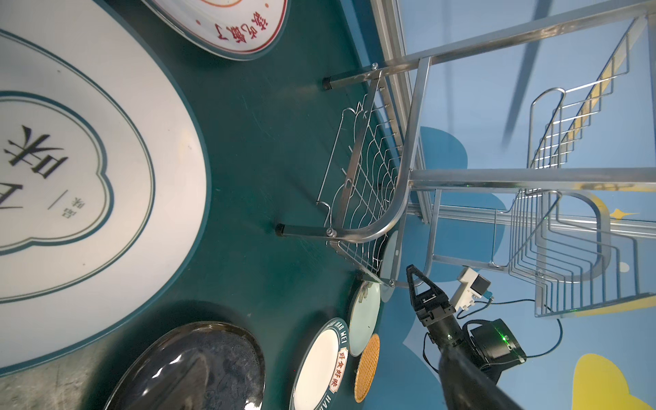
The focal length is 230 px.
how do i move the hand so it points straight at the cream plate at 103,175, left/right and up/down The offset is 14.5 cm left and 4.6 cm up.
How far away along the pointing direction is the cream plate at 103,175 from the gripper fingertips? I'd say 8.6 cm.
